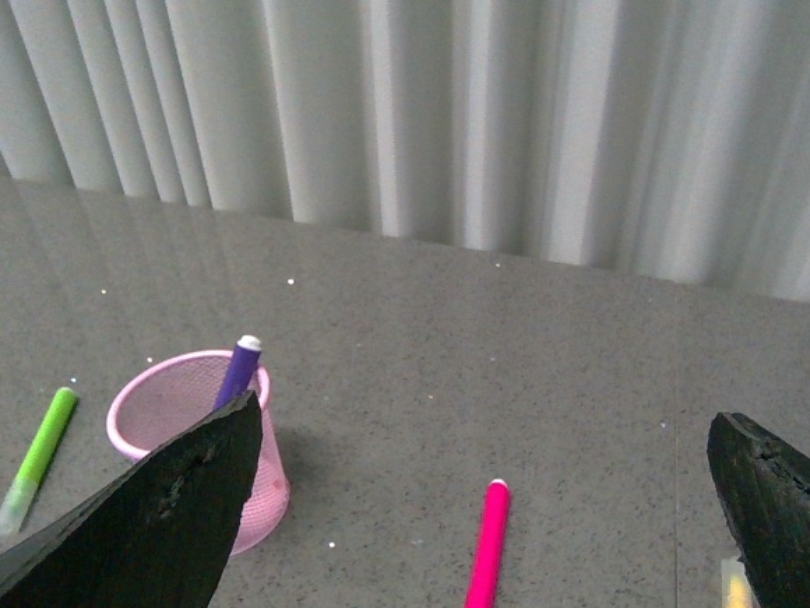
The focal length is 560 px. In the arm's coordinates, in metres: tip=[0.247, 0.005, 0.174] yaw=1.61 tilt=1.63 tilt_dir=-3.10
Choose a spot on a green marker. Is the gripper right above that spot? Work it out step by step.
Green marker: at (37, 461)
Going straight down, the gripper lands: below the picture
Gap right in the picture: about -0.309 m
Gap up in the picture: about 0.221 m
Picture right, in the arm's axes = (cos(yaw), sin(yaw)) = (cos(1.61), sin(1.61)) = (-0.039, 0.999)
Picture up, in the arm's axes = (-sin(yaw), cos(yaw)) = (-0.999, -0.039)
Move = gap right * picture right + gap up * picture up = -0.309 * (-0.039, 0.999) + 0.221 * (-0.999, -0.039) = (-0.209, -0.317) m
New position = tip + move = (0.247, 0.005) + (-0.209, -0.317) = (0.038, -0.312) m
Length of the move = sqrt((-0.209)^2 + (-0.317)^2) = 0.380 m
Lined up (within 0.02 m)? 0.380 >= 0.02, so no
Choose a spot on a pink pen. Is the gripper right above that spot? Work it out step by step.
Pink pen: at (479, 597)
Going straight down, the gripper lands: below the picture
Gap right in the picture: about 0.007 m
Gap up in the picture: about 0.121 m
Picture right, in the arm's axes = (cos(yaw), sin(yaw)) = (cos(1.61), sin(1.61)) = (-0.039, 0.999)
Picture up, in the arm's axes = (-sin(yaw), cos(yaw)) = (-0.999, -0.039)
Move = gap right * picture right + gap up * picture up = 0.007 * (-0.039, 0.999) + 0.121 * (-0.999, -0.039) = (-0.121, 0.002) m
New position = tip + move = (0.247, 0.005) + (-0.121, 0.002) = (0.126, 0.007) m
Length of the move = sqrt((-0.121)^2 + 0.002^2) = 0.121 m
Lined up (within 0.02 m)? 0.121 >= 0.02, so no
